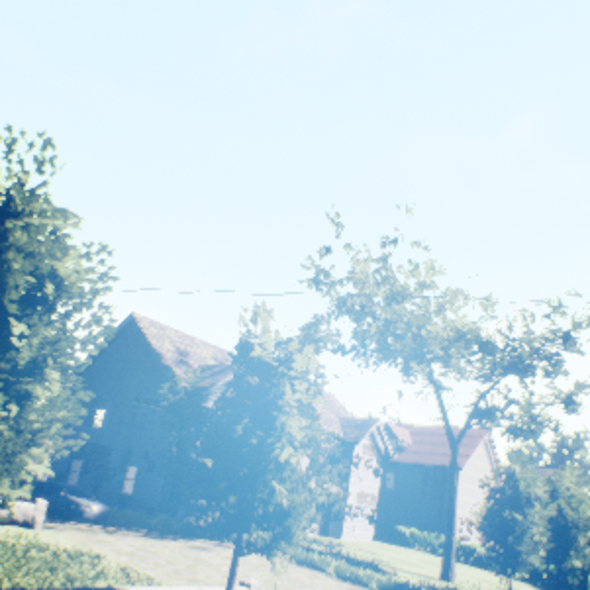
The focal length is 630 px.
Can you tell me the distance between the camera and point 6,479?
8650mm

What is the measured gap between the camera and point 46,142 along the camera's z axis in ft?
31.4

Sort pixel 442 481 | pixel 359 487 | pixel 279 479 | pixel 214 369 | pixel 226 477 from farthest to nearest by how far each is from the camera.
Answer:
pixel 442 481 > pixel 359 487 > pixel 214 369 > pixel 279 479 > pixel 226 477

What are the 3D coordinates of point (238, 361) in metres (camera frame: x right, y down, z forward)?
(-1.20, 1.57, 14.03)

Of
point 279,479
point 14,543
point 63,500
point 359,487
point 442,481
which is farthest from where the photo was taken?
point 442,481

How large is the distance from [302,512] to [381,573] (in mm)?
18103

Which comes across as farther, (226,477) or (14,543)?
(14,543)

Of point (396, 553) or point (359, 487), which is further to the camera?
point (359, 487)

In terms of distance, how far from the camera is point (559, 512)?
30.2 meters

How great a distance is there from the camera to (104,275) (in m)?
10.7

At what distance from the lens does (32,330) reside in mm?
8903

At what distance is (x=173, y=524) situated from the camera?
30.6m

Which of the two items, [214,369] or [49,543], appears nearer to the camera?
[49,543]

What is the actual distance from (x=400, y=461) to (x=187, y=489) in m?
46.4

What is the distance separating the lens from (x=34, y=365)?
8.87m

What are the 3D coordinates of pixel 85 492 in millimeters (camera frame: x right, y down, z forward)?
(-10159, 9940, 31109)

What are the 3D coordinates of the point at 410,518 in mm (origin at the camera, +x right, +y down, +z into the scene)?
(10323, 19923, 52945)

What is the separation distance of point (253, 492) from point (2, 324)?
5.75 meters

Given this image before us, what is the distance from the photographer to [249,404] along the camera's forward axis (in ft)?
41.7

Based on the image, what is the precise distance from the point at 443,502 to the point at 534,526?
1111 inches

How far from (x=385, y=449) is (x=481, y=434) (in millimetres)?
13565

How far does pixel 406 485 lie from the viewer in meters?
54.4

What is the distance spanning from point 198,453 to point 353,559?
2232cm
